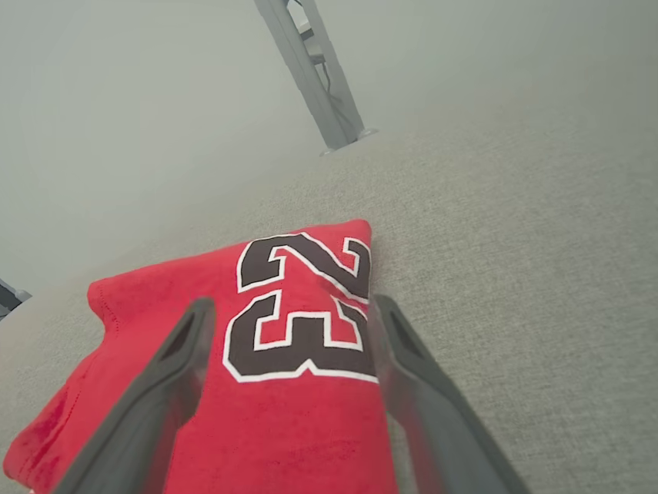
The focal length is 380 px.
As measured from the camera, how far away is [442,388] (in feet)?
0.25

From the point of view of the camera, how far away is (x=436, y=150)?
284 mm

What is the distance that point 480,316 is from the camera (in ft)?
0.55

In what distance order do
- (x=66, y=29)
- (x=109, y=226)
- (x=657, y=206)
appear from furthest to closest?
(x=109, y=226) → (x=66, y=29) → (x=657, y=206)

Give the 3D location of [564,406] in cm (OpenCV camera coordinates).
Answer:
(7.9, 5.4, 13.2)

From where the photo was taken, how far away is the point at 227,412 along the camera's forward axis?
147 millimetres

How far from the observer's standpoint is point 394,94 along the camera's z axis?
0.62 meters

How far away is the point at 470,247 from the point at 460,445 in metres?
0.14

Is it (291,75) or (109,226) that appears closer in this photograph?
(291,75)

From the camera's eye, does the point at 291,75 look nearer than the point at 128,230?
Yes

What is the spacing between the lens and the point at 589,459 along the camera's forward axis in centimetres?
12.0

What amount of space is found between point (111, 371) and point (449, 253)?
7.89 inches

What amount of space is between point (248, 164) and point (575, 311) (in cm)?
62.0

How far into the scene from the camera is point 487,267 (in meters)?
0.18

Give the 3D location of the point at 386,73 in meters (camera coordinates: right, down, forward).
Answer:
(0.084, -0.260, 0.604)

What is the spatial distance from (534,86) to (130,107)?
0.60 metres

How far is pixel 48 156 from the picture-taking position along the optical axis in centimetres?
68.7

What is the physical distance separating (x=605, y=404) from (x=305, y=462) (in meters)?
0.10

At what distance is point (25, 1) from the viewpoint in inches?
20.74

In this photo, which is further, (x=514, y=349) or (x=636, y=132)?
(x=636, y=132)

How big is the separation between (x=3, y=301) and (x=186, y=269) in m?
1.70

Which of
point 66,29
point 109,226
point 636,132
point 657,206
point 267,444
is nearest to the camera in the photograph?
point 267,444

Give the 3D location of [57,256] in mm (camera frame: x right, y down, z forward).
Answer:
(-660, 21, 856)
